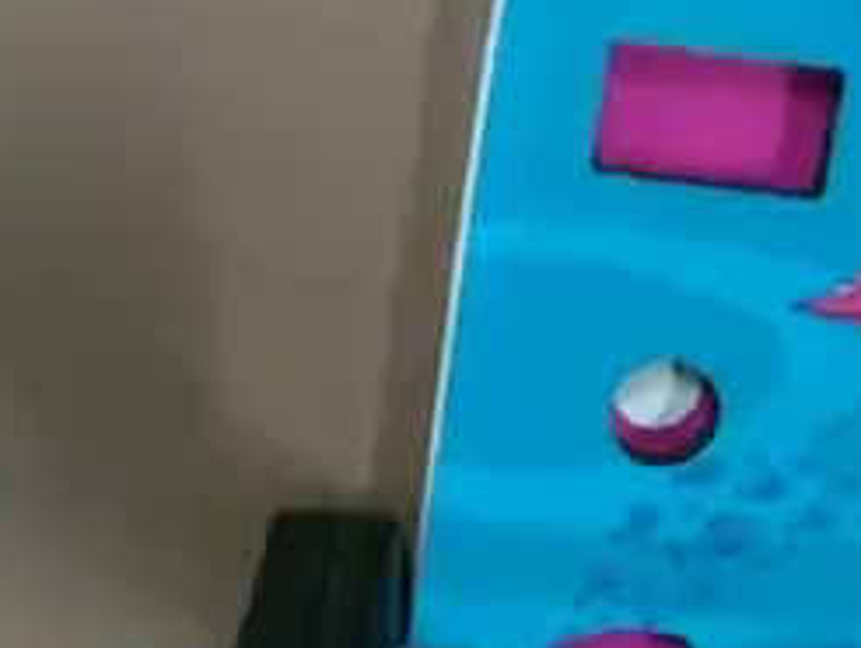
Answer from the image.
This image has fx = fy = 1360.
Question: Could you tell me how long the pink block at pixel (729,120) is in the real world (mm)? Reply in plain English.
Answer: At its longest, the pink block at pixel (729,120) measures roughly 24 mm.

